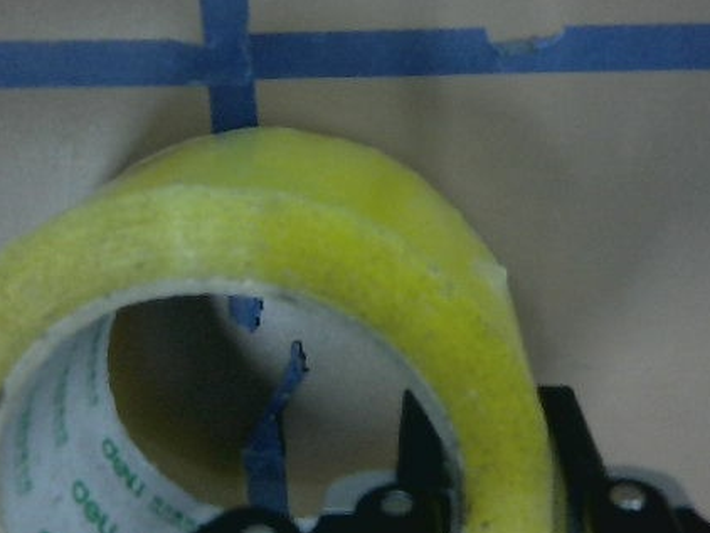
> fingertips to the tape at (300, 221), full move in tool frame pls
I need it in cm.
3.1 to the left, 5.2 up, 3.8 back
